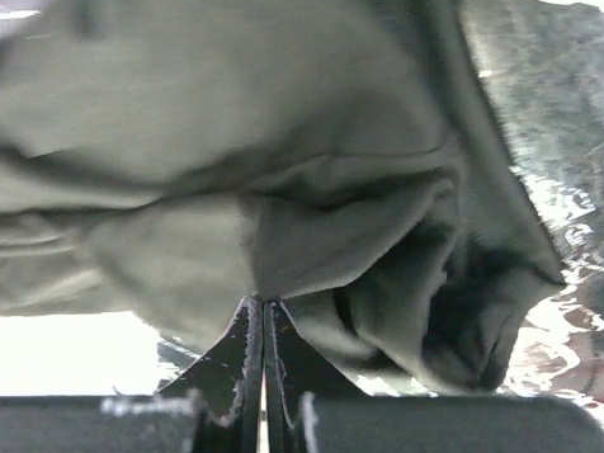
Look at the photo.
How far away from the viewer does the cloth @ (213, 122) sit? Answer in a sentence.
Measured from the camera, the cloth @ (213, 122) is 17.6 cm away.

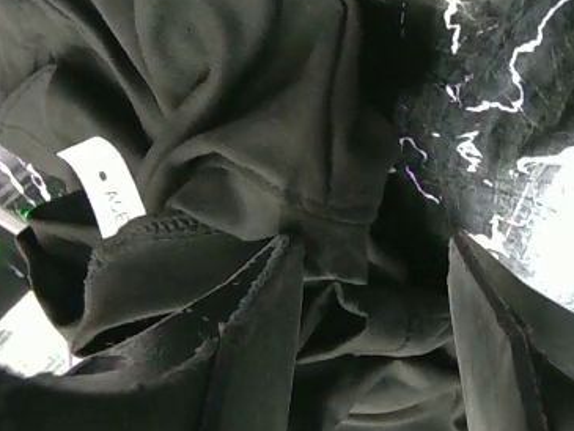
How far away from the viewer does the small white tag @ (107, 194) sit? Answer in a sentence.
Measured from the camera, the small white tag @ (107, 194) is 15.5 cm away.

